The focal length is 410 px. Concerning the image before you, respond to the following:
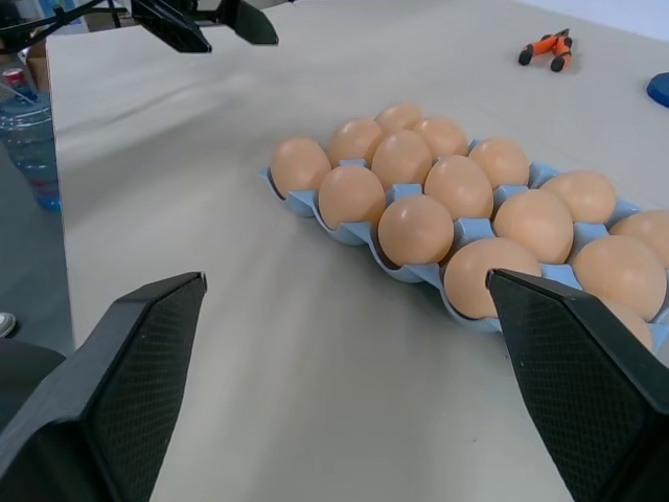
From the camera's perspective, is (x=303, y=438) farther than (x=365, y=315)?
No

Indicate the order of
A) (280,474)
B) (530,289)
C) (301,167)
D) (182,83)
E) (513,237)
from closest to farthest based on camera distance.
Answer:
(530,289) → (280,474) → (513,237) → (301,167) → (182,83)

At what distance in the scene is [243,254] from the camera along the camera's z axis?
26.4 centimetres

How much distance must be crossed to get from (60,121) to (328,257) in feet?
1.062

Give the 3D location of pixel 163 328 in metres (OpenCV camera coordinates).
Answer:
(-0.030, 0.015, 0.076)

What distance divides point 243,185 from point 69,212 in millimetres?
125

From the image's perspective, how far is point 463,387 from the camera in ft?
0.645

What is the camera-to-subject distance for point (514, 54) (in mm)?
547

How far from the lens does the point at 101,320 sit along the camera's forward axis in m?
0.069

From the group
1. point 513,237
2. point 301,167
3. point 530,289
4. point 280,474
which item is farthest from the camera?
point 301,167

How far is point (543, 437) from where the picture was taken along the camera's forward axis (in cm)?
7.9

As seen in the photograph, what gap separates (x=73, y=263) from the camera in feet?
0.843

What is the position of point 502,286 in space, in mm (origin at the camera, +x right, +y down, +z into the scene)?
(41, 9, 97)

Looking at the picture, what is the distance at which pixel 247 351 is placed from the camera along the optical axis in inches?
8.31

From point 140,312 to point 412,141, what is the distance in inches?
9.37

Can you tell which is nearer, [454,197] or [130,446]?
[130,446]

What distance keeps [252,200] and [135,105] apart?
0.222 meters

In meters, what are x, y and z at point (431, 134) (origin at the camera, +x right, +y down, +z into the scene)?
(0.073, -0.081, 0.294)

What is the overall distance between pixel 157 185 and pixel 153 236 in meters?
0.063

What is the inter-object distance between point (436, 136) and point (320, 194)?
0.332ft

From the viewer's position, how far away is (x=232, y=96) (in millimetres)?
444

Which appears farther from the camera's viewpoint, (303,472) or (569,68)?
(569,68)

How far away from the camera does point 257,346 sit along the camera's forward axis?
0.701ft
